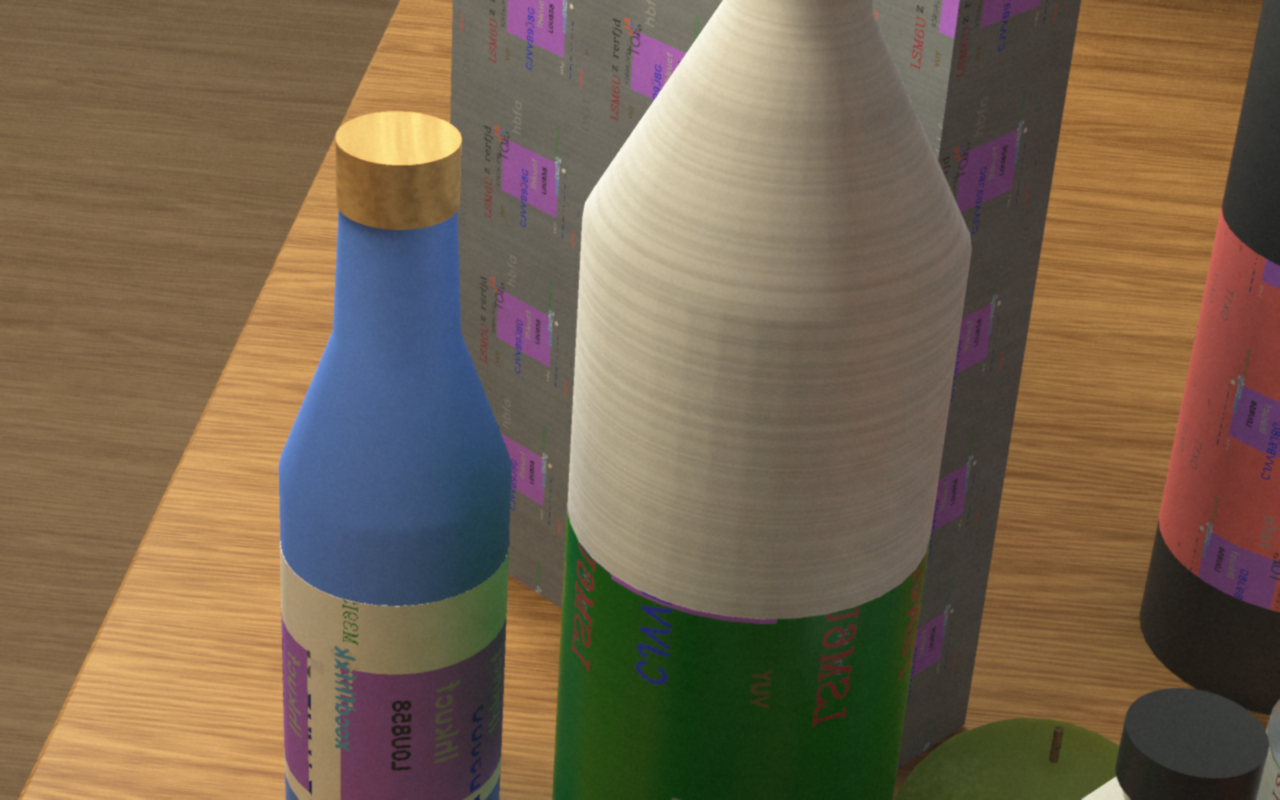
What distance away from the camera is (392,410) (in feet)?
1.974

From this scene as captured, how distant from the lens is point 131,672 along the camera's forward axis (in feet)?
2.543

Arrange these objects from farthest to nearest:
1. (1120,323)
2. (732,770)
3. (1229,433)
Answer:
(1120,323) → (1229,433) → (732,770)

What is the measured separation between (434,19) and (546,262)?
514 mm

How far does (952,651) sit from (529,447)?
0.154 metres

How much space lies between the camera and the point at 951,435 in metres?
0.695

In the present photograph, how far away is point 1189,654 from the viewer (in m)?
0.798

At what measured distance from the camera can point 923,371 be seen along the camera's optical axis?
53.9cm

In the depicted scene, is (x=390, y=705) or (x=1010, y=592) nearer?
(x=390, y=705)

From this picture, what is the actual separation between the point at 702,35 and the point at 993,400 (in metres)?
0.211

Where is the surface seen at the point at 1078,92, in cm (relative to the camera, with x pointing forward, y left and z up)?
(121.5, -21.7, 15.2)

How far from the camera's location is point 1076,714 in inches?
30.91

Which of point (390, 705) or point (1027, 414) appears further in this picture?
point (1027, 414)

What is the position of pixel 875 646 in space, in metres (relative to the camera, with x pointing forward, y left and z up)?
(0.574, -0.055, -0.058)

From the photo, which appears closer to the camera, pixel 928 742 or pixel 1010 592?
pixel 928 742

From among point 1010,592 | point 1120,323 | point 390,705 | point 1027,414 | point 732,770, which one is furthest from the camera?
point 1120,323

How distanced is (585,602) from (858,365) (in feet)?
0.325

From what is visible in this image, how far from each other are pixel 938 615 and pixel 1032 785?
0.106 meters

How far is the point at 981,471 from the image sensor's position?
716 mm

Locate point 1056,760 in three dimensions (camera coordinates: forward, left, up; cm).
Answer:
(64.1, -10.9, -9.4)

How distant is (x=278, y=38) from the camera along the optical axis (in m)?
3.117

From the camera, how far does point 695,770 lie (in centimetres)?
58.0

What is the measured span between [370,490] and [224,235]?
2.089 m
